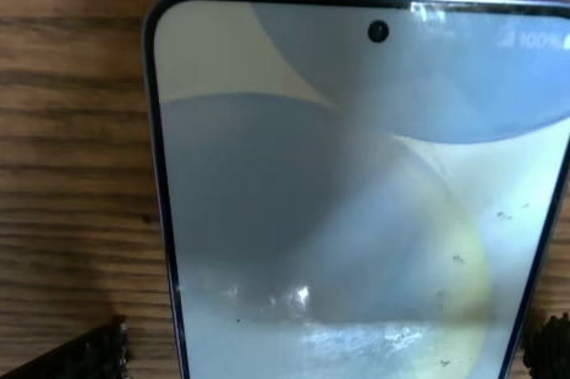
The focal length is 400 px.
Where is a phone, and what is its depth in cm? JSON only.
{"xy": [368, 117], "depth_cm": 6.9}
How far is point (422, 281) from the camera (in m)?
0.084
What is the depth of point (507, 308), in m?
0.087
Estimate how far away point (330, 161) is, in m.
0.072
